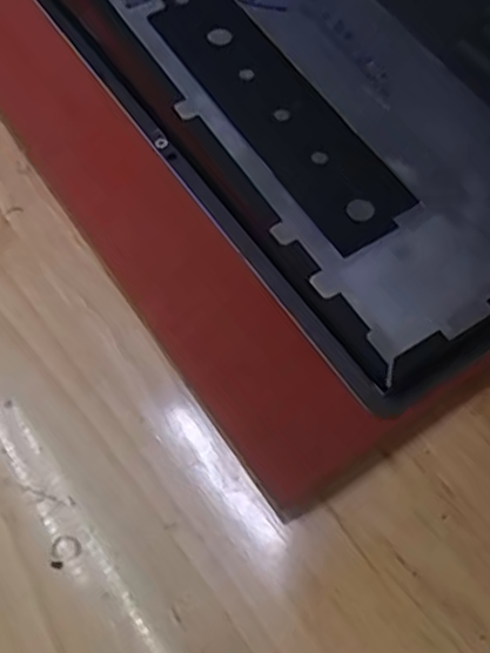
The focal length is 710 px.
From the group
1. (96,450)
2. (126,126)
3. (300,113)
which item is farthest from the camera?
(126,126)

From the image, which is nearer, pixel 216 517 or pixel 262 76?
pixel 216 517

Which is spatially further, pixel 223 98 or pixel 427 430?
pixel 223 98

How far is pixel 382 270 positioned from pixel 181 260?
61 millimetres

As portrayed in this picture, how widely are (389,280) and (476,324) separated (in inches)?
1.02

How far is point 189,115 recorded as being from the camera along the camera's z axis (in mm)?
217

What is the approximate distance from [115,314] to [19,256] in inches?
1.62

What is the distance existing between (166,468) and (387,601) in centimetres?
6.4

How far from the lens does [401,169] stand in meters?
0.207

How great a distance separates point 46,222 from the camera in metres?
0.236

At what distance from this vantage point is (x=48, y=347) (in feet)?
0.691

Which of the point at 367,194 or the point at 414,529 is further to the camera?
the point at 367,194

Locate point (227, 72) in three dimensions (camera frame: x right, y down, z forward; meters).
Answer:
(-0.005, -0.081, 0.226)

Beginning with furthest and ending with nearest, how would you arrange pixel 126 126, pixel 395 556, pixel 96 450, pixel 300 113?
pixel 126 126 → pixel 300 113 → pixel 96 450 → pixel 395 556

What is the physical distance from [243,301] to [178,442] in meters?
0.043

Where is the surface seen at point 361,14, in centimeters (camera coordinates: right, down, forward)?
(4.0, -10.6, 23.7)

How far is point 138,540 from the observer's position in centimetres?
17.6

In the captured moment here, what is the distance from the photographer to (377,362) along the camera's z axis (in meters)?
0.178

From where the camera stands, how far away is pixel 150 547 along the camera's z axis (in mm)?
175

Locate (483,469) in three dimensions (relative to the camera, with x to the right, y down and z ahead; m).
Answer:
(0.060, 0.036, 0.174)

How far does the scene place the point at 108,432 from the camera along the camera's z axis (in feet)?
0.635

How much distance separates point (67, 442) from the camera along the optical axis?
0.193 m

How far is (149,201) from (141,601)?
0.121 m
